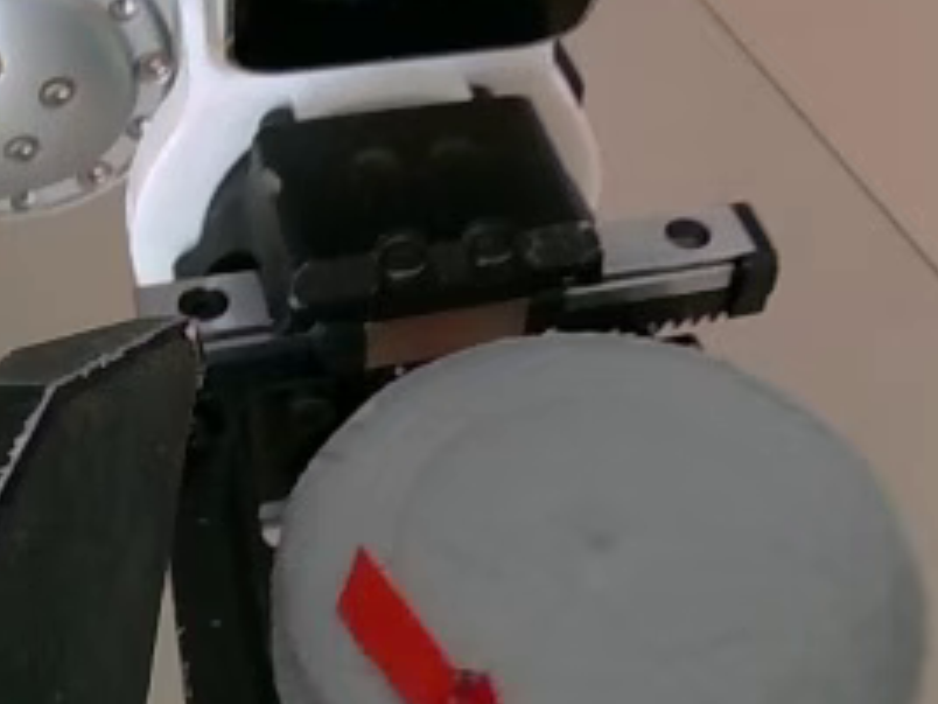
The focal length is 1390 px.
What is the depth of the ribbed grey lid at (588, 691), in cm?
9.8
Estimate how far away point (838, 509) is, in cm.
10.8
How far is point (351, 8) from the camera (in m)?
0.138
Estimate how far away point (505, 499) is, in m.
0.108
